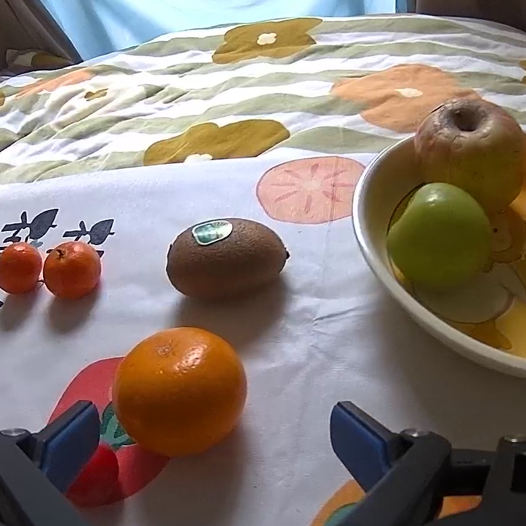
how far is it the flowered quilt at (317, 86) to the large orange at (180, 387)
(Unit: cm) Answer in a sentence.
That's roughly 79.9cm.
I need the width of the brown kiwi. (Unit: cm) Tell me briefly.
Around 4.3cm across.
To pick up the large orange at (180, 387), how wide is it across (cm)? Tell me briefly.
The large orange at (180, 387): about 5.7cm.
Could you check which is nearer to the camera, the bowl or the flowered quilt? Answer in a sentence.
The closer one is the bowl.
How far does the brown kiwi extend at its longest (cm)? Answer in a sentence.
I'd guess 6.7cm.
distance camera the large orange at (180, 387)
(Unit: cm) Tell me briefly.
Approximately 17.8cm.
